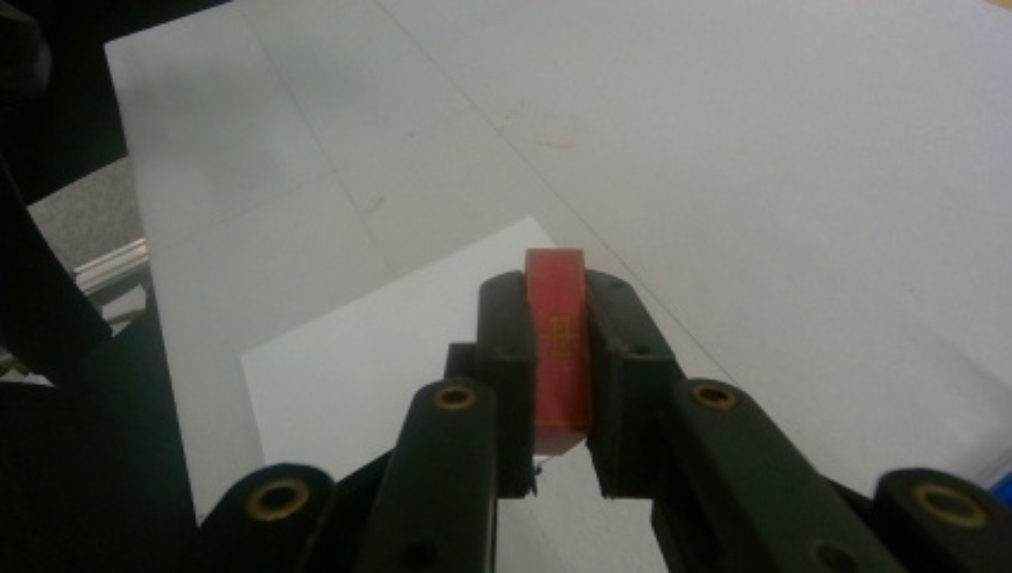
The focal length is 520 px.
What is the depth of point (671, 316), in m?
0.218
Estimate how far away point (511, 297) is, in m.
0.096
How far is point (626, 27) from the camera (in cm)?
34.3
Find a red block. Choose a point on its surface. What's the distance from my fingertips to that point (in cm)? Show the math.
Where the fingertips would meet: at (546, 316), depth ≈ 11.2 cm
Red block: at (557, 280), depth ≈ 9.9 cm
Ahead = object depth - fingertip depth = 9.9 - 11.2 = -1.3 cm
Right of the fingertips ≈ 0.1 cm
Down from the fingertips ≈ -0.8 cm
Straight-line distance = √(ahead² + right² + down²) = √((-1.3)² + 0.1² + (-0.8)²) = 1.5 cm
